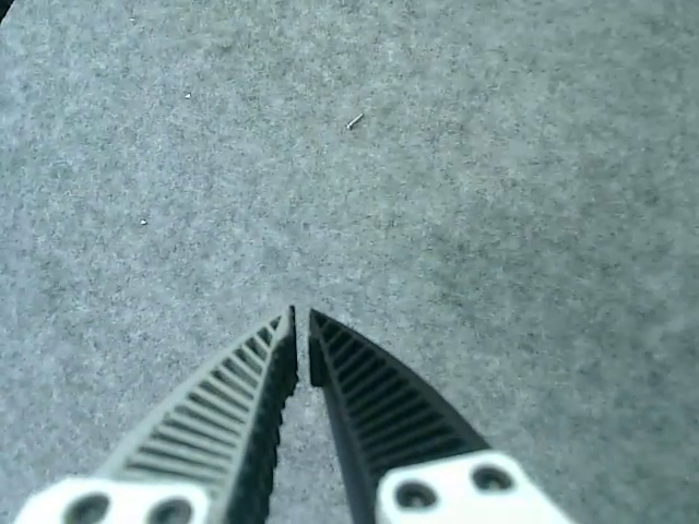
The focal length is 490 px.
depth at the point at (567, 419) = 19.7 centimeters.
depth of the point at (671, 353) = 19.3 centimeters.
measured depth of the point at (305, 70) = 21.7 centimeters.
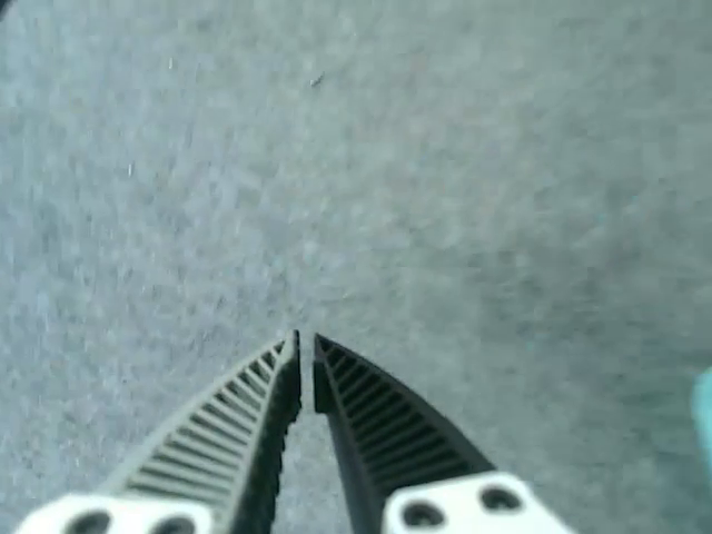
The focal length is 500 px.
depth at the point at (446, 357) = 22.2 centimeters.
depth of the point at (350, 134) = 23.6 centimeters.
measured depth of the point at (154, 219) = 24.6 centimeters.
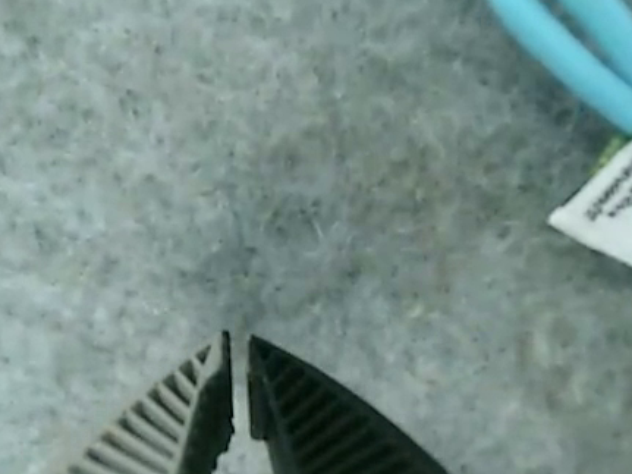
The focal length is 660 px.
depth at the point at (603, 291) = 12.7 centimeters.
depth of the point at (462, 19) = 11.3 centimeters.
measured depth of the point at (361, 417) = 11.2 centimeters.
